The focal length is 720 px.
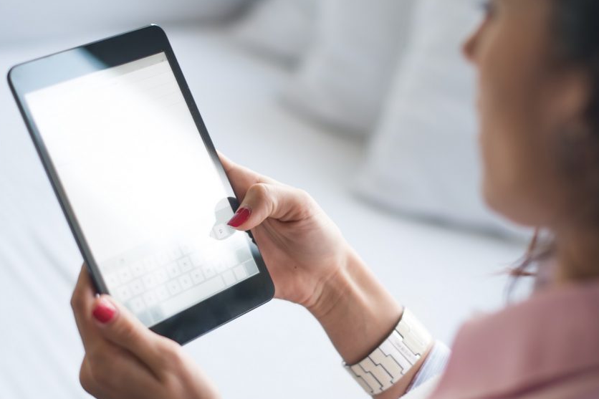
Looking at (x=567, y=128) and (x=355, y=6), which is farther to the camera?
(x=355, y=6)

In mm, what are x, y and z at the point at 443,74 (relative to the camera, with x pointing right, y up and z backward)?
(213, 186, -1062)

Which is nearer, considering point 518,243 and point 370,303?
point 370,303

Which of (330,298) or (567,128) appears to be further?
(330,298)

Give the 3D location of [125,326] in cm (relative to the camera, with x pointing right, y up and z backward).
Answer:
(-12, -9, -50)

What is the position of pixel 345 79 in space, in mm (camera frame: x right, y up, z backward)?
(81, 212, -1259)

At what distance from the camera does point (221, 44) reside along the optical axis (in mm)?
1567

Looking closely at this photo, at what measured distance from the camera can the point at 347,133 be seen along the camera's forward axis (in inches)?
50.7

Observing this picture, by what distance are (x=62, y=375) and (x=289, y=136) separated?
2.00 ft

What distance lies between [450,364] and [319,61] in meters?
0.95

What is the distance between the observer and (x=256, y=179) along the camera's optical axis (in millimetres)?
667

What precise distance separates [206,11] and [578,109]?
1435 mm

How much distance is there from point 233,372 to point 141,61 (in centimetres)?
36

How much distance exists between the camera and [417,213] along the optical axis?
110 centimetres

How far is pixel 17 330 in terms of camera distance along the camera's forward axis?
31.6 inches

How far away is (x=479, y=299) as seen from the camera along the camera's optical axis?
955mm

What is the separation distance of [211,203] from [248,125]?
619 millimetres

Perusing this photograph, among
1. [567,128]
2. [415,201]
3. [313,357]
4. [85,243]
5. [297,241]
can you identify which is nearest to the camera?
[567,128]

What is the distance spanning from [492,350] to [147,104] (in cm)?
37

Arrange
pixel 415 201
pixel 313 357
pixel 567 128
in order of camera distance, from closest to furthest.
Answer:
pixel 567 128
pixel 313 357
pixel 415 201

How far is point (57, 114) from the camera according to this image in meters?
0.57

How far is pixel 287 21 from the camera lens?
5.01ft

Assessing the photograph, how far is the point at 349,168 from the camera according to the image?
3.89 feet
